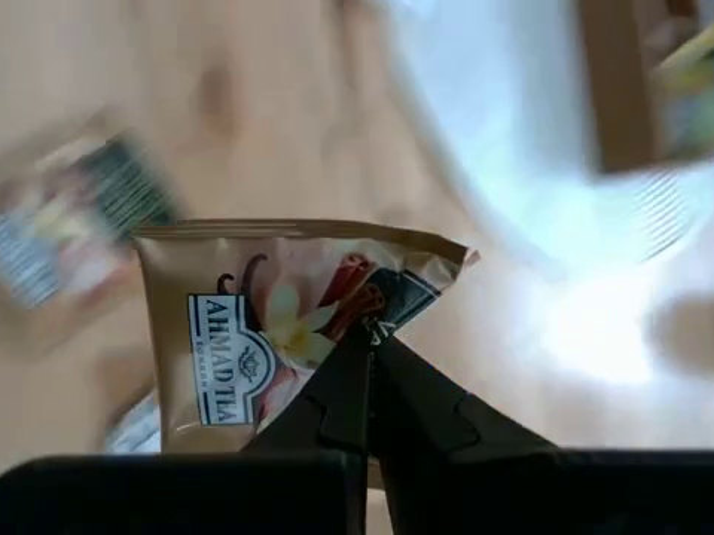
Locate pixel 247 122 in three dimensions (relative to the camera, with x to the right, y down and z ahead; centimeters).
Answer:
(-5.1, -6.8, 22.5)

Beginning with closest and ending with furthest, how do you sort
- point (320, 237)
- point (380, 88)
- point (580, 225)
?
1. point (320, 237)
2. point (380, 88)
3. point (580, 225)

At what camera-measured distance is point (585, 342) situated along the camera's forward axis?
1.102 ft

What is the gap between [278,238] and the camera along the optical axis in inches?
3.98

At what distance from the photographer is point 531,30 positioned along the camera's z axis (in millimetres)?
333

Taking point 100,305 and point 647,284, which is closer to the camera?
point 100,305

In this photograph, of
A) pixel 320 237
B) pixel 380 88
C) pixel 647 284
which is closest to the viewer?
pixel 320 237

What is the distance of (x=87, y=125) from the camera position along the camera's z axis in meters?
0.190

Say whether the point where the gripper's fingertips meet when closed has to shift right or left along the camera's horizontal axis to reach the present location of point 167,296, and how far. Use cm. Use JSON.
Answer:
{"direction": "left", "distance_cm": 4.5}

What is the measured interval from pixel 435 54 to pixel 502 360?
7.29 inches

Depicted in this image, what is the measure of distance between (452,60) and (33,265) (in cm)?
24.8

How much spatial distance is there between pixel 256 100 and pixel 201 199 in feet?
0.185

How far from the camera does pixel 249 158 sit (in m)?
0.225

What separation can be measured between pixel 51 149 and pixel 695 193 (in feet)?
1.521

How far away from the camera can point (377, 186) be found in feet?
0.853

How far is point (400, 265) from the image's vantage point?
103 mm

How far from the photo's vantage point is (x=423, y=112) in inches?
10.99

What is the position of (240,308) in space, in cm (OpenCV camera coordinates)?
(-2.5, 0.9, 10.4)

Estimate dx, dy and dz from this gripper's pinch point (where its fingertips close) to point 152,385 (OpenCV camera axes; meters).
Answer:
(-0.088, 0.029, 0.085)

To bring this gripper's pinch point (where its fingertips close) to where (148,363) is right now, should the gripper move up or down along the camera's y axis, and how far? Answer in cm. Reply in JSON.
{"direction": "down", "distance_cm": 2.0}

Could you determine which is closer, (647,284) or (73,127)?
(73,127)

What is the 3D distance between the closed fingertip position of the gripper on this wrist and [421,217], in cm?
17.3

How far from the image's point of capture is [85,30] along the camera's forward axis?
0.192m

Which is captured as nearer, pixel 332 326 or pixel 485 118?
pixel 332 326

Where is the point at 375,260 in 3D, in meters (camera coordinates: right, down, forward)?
(0.004, -0.001, 0.102)

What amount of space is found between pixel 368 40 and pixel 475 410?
241mm

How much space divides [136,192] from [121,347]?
0.209 feet
